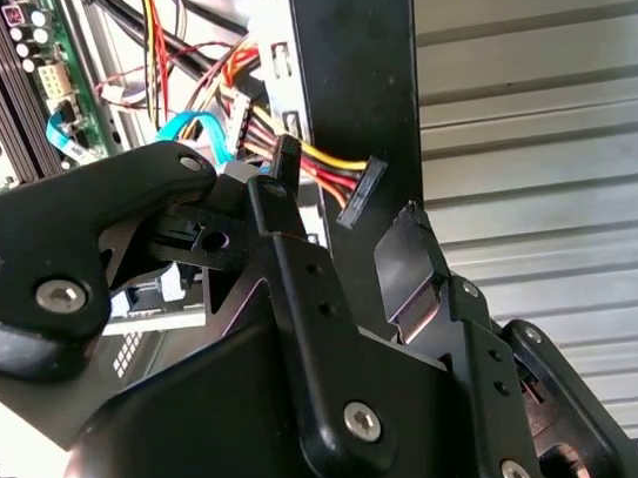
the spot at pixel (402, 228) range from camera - 148 millimeters
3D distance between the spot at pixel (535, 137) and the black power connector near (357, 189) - 240 millimeters
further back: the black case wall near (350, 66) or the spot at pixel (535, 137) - the spot at pixel (535, 137)
